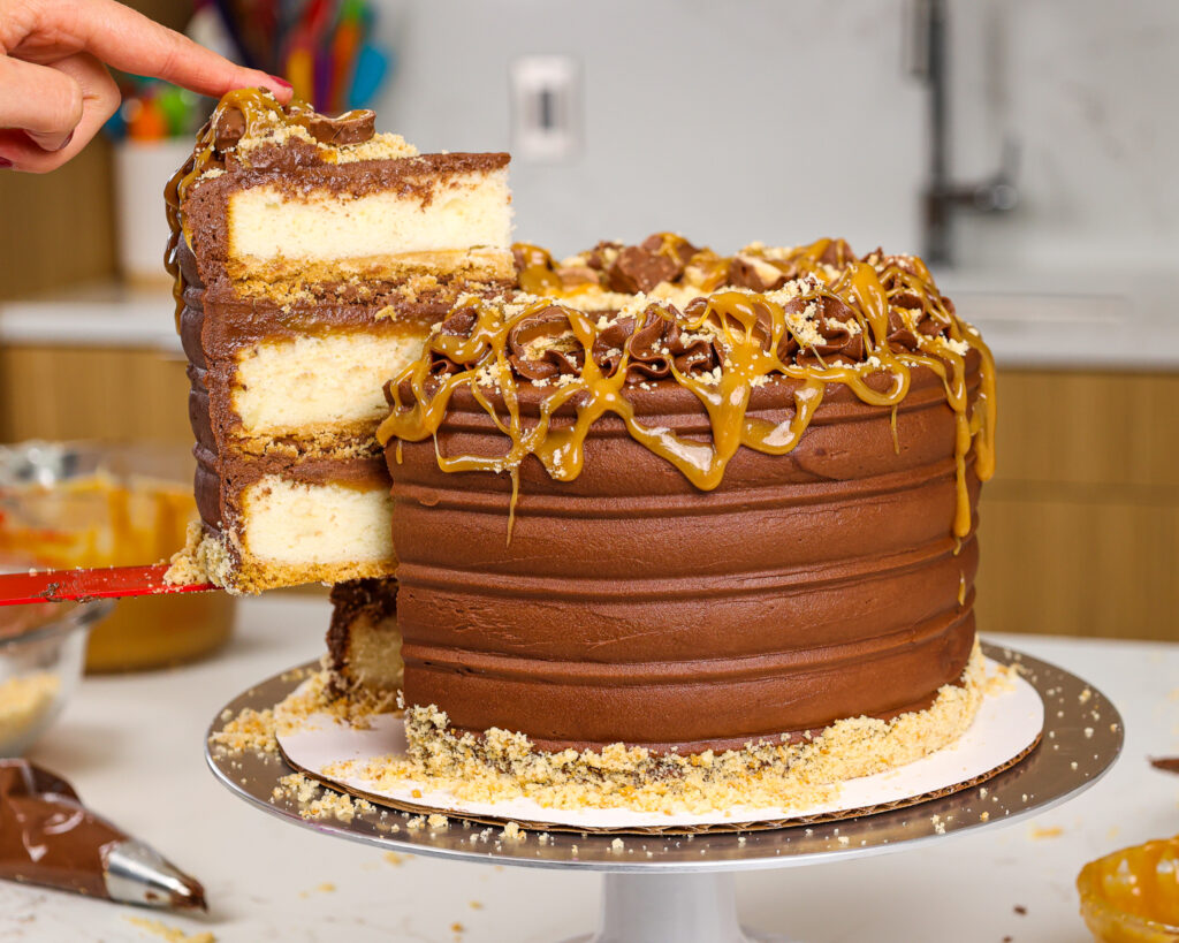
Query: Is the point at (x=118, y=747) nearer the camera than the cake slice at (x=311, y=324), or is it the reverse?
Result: The cake slice at (x=311, y=324).
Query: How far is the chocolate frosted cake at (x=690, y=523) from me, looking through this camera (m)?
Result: About 0.758 m.
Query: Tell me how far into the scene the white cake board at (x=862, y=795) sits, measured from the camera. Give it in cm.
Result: About 76.6 cm.
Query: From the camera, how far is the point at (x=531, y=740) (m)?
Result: About 0.782 m.
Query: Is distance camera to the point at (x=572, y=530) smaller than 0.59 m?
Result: No.
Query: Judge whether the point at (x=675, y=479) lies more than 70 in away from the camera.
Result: No.
